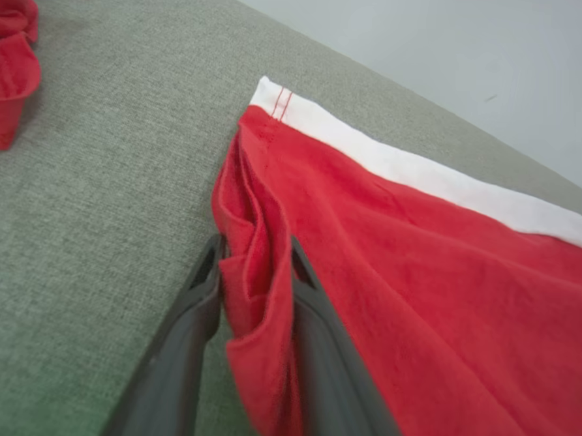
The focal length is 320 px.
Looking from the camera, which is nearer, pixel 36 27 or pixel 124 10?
pixel 36 27

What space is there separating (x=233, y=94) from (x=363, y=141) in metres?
0.080

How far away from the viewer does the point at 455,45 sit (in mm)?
456

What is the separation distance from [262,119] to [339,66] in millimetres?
125

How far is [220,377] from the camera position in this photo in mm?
98

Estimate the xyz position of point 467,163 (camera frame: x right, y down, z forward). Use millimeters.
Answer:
(124, -39, 245)

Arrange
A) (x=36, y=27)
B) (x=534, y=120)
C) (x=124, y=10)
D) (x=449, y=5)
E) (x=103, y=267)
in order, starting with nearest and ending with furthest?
1. (x=103, y=267)
2. (x=36, y=27)
3. (x=124, y=10)
4. (x=449, y=5)
5. (x=534, y=120)

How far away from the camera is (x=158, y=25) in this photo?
184 mm

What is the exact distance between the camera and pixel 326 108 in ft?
0.685

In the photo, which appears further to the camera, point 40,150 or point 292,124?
point 292,124

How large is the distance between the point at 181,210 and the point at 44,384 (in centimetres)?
7.0

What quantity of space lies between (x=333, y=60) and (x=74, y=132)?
0.206 metres

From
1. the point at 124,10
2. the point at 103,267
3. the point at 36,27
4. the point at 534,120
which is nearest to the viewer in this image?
the point at 103,267

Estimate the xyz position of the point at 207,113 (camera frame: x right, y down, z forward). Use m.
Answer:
(-0.043, -0.053, 0.157)

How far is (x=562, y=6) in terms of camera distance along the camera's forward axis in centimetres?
41.4

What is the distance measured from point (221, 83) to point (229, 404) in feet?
0.515

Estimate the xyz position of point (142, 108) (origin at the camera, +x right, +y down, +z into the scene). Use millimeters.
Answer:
(-69, -51, 140)

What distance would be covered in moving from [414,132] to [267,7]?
0.314 metres

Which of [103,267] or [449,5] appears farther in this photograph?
[449,5]

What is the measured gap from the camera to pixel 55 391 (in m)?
0.079

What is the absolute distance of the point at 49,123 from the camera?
0.115 m

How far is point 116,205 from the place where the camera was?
0.362ft

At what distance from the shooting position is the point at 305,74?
0.224 m
